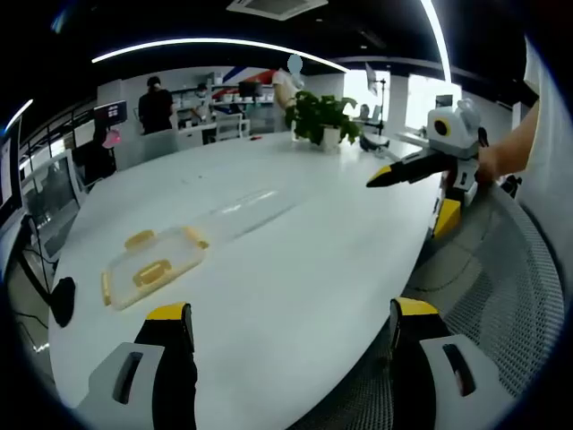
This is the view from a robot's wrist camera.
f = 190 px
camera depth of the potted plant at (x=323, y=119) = 28.8 inches
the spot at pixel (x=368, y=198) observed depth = 17.2 inches
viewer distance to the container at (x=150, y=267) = 7.4 inches
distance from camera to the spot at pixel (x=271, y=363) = 5.5 inches
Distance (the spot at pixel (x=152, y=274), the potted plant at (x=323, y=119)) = 31.3 inches
